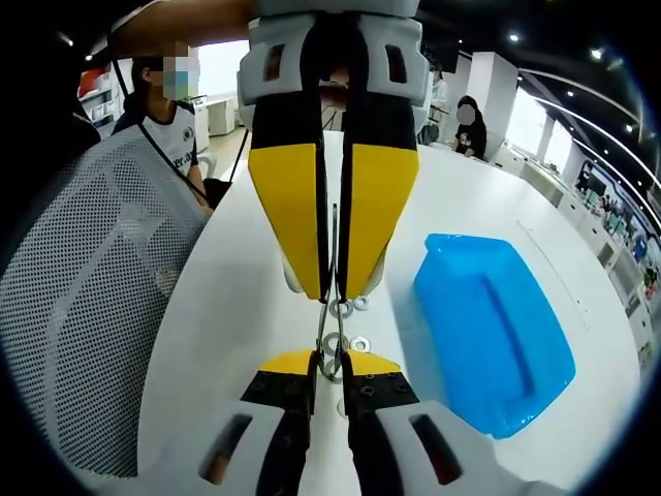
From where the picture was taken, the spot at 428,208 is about 32 centimetres away.
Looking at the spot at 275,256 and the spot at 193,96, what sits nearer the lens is the spot at 275,256.
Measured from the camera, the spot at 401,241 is 25 centimetres away.
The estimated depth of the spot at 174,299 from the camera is 15 centimetres.
